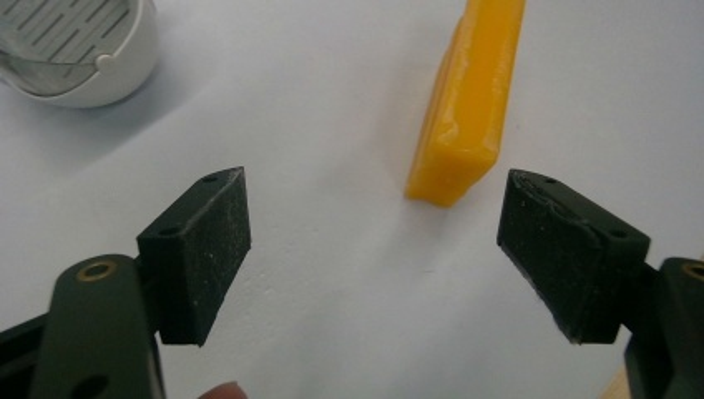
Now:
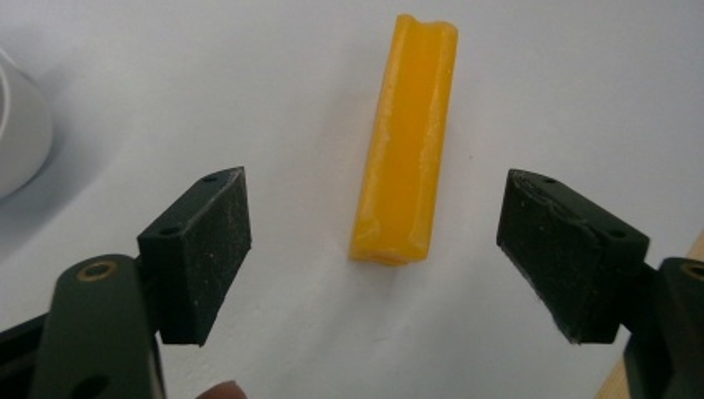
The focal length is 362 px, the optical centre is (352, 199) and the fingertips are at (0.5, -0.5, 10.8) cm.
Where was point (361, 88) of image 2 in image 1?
[422, 60]
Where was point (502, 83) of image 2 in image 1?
[547, 72]
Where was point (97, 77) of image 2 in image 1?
[195, 25]
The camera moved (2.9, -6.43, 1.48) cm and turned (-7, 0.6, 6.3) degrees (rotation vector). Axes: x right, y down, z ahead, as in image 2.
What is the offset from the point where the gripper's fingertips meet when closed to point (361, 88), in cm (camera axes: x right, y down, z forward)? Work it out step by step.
In image 1: (422, 60)
Lens distortion: small
Without the rotation = (422, 60) rotated by (7, -0.6, -6.3) degrees = (403, 0)
Parallax in y = 0 − 88 = -88 px
Pixels from centre = 0 − 199 = -199 px
Depth = (focal length × move down − pixels from centre × move ahead) / parallax = (362 × (-6.43) − (-199) × 1.48) / (-88) = (-2327.66 − (-294.52)) / (-88) = -2033.14 / (-88) = 23.1 cm
Right of the camera = (x − centre x) × depth / focal length = (361 − 352) × 23.1 / 362 = 0.6 cm
Down from the camera = (y − centre y) × depth / focal length = (88 − 199) × 23.1 / 362 = -7.1 cm
Offset = (right, down, depth) − fingertips = (0.6, -7.1, 23.1) − (0.5, -0.5, 10.8) = (0.1, -6.6, 12.3) cm
If I closed now, would that point be between the fingertips? no
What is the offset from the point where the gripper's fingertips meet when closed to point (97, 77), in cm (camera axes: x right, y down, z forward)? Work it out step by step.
In image 1: (195, 25)
Lens distortion: small
Without the rotation = (195, 25) rotated by (7, -0.6, -6.3) degrees = (158, -14)
Parallax in y = -14 − 77 = -91 px
Pixels from centre = -14 − 199 = -213 px
Depth = (focal length × move down − pixels from centre × move ahead) / parallax = (362 × (-6.43) − (-213) × 1.48) / (-91) = (-2327.66 − (-315.24)) / (-91) = -2012.42 / (-91) = 22.1 cm
Right of the camera ≈ -15.8 cm
Down from the camera ≈ -7.6 cm
Offset = (right, down, depth) − fingertips = (-15.8, -7.6, 22.1) − (0.5, -0.5, 10.8) = (-16.3, -7.1, 11.3) cm
If I closed now, would that point be between the fingertips? no
